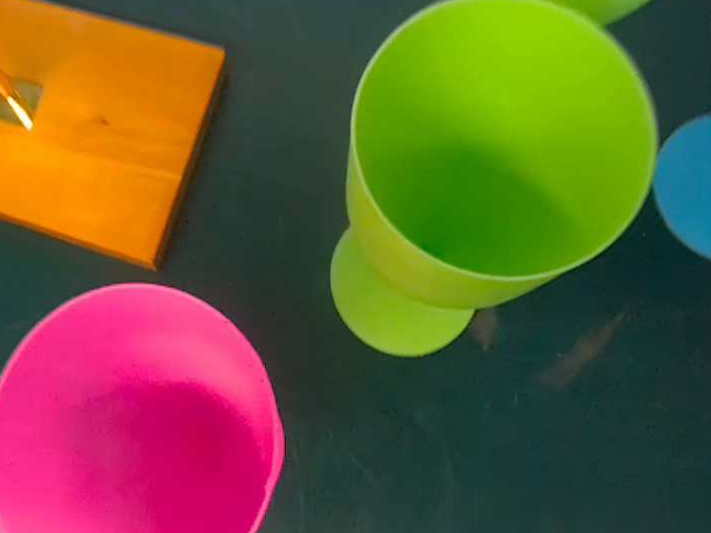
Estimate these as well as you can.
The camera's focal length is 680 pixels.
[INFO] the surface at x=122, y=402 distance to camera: 24.8 centimetres
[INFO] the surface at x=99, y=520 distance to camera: 21.3 centimetres
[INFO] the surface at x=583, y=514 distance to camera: 34.8 centimetres
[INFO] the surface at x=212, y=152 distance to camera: 37.4 centimetres
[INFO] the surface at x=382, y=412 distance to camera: 35.0 centimetres
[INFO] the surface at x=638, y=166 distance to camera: 21.3 centimetres
